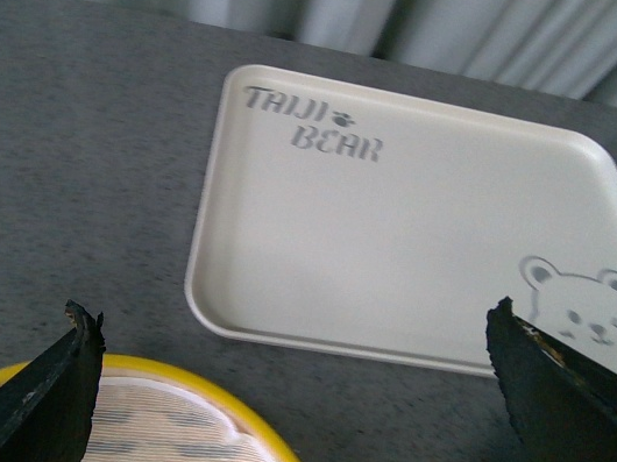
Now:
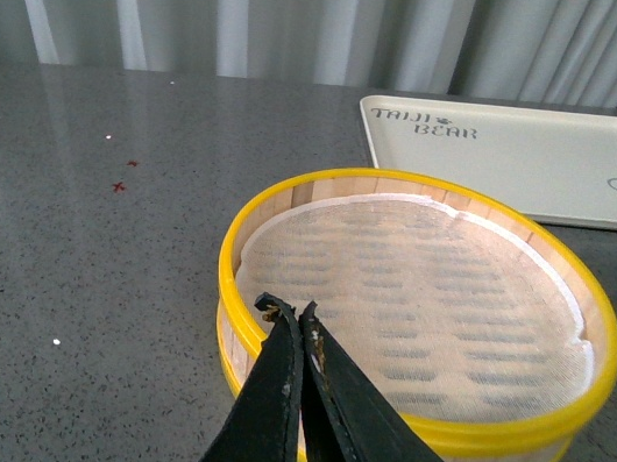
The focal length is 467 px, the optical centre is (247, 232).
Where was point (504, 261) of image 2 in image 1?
out of view
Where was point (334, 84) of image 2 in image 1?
[213, 24]
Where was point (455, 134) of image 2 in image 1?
[350, 150]
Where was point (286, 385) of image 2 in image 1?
on the gripper
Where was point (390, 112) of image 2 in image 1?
[272, 95]
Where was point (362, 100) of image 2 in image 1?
[236, 72]
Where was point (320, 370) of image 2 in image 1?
on the gripper
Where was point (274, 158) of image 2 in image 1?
[51, 195]
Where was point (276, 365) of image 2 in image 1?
on the gripper
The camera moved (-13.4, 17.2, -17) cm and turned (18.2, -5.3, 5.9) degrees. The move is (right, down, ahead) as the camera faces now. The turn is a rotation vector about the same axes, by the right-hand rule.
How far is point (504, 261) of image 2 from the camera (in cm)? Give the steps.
In image 1: out of view, so can't triangulate
Depth ≈ 31.8 cm
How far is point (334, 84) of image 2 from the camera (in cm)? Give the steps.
In image 1: (213, 24)
Lens distortion: small
Without the rotation = (213, 24) rotated by (-18.2, 5.3, -5.9) degrees = (245, 187)
Shift in y = 187 - 84 = 103 px
Pixels from centre = 187 - 232 = -45 px
Depth = (focal length * move down - pixels from centre * move ahead) / shift = (467 * 17.2 - (-45) * (-17)) / 103 = (8032.4 - 765) / 103 = 7267.4 / 103 = 70.6 cm
